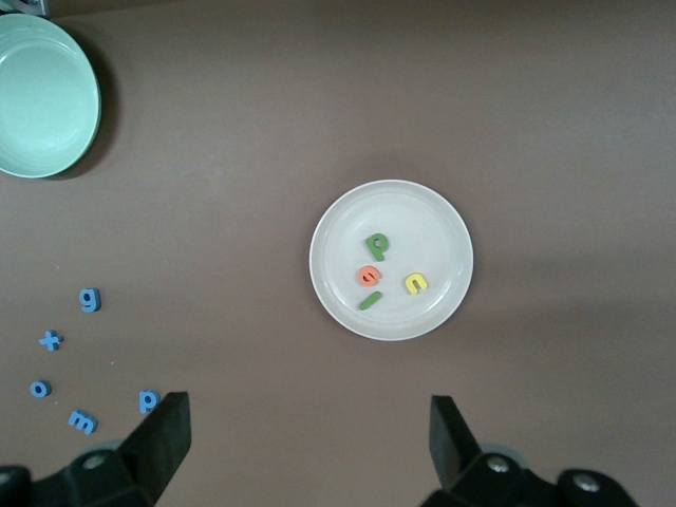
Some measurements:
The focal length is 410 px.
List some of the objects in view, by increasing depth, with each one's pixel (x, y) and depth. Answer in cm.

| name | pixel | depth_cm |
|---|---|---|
| white plate | [425, 274] | 51.4 |
| mint green plate | [50, 94] | 53.3 |
| blue plus sign | [51, 339] | 58.2 |
| blue letter m | [83, 421] | 59.2 |

